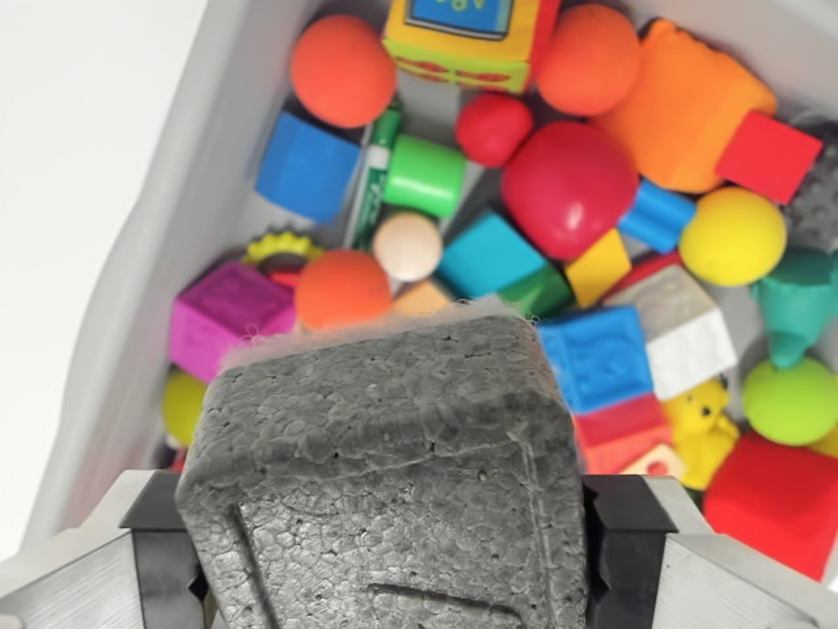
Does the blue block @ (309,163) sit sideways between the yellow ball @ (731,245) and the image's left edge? Yes.
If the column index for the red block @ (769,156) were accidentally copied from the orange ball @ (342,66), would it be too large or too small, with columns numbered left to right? Too small.
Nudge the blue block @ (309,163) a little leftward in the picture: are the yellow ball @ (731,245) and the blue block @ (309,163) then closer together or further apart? Further apart.
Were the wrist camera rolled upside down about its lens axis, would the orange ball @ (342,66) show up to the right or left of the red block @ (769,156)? Right.
